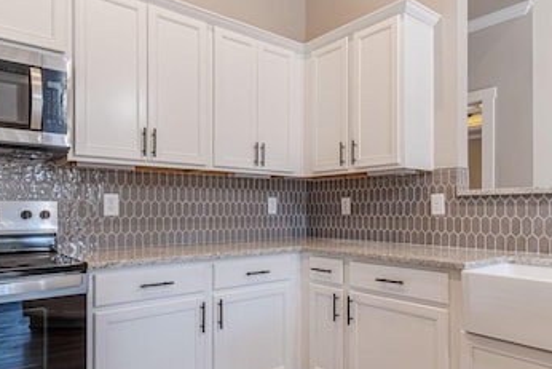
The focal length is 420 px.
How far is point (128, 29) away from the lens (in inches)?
87.0

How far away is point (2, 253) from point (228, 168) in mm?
1216

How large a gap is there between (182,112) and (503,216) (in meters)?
1.83

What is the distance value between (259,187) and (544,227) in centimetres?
180

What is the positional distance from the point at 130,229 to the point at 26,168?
24.0 inches

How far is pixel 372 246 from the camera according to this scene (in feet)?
8.28

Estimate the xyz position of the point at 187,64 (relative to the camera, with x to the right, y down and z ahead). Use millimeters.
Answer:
(-490, -658, 2409)

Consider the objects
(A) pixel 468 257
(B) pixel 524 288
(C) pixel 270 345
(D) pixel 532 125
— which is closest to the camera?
(B) pixel 524 288

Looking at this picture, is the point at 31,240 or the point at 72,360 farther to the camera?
the point at 31,240

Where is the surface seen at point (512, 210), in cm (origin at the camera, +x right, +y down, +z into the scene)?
(125, 14, 218)

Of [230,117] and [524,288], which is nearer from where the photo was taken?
[524,288]

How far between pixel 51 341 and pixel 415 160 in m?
2.00

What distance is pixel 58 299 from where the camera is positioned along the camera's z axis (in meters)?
1.64

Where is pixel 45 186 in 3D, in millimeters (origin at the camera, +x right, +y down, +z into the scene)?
(-1185, 15, 2197)

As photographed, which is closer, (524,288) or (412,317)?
(524,288)

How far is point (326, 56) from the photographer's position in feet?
9.20

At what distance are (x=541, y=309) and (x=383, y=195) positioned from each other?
1416 millimetres

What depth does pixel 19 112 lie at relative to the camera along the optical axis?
5.90ft

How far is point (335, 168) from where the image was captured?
2.69 m

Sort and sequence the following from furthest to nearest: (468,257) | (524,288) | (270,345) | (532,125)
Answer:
1. (532,125)
2. (270,345)
3. (468,257)
4. (524,288)

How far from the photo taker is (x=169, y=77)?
2.35 metres

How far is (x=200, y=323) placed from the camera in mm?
2111

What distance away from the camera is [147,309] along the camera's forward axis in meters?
1.95
